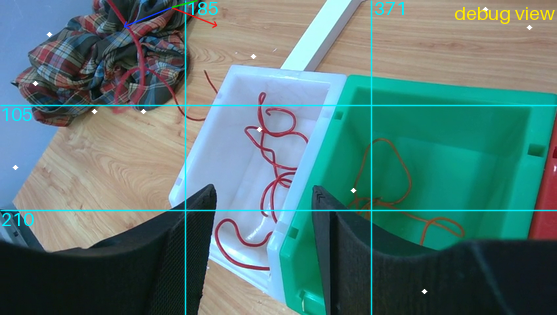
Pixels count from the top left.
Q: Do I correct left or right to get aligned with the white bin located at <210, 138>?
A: Left
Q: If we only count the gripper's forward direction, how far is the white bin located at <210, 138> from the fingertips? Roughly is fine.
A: About 4 inches
